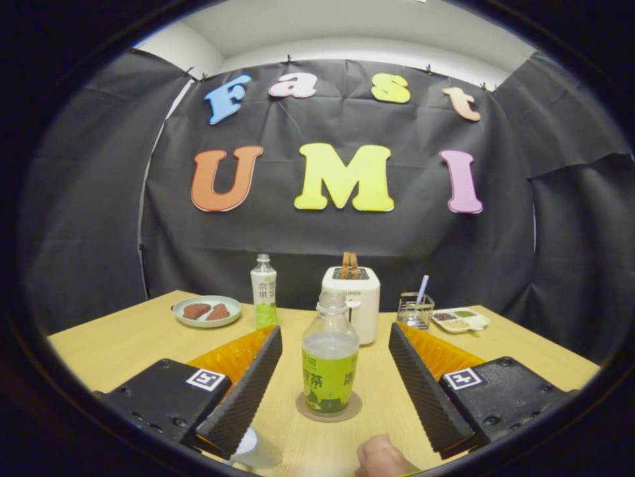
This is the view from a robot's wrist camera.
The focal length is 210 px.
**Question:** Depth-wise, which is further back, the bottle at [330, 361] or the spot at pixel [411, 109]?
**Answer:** the spot at pixel [411, 109]

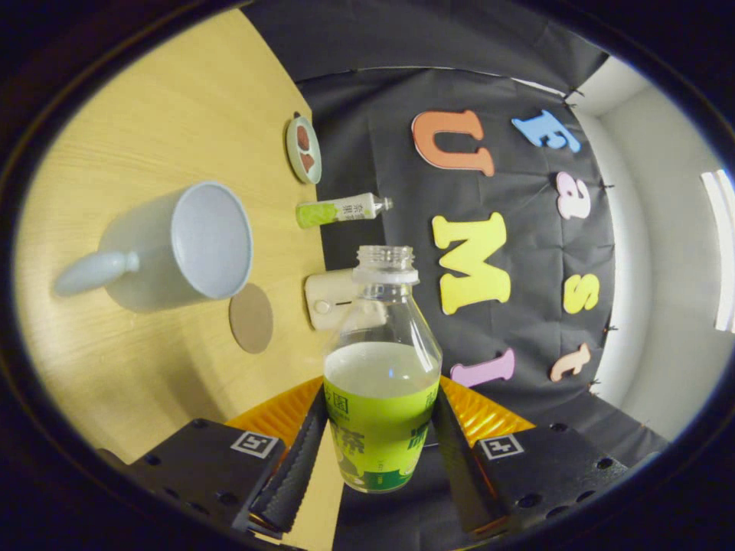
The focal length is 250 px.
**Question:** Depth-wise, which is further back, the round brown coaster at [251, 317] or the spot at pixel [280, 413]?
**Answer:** the round brown coaster at [251, 317]

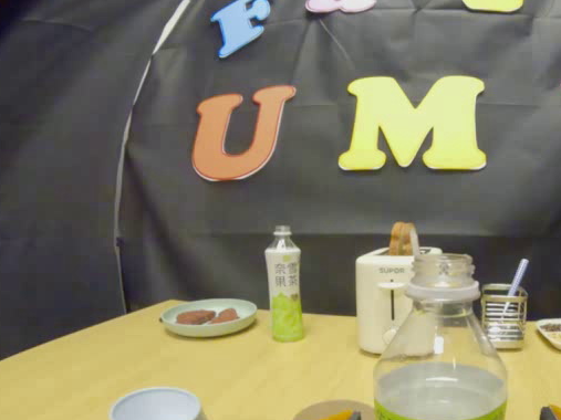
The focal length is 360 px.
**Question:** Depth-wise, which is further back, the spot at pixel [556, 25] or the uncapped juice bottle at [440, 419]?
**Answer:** the spot at pixel [556, 25]

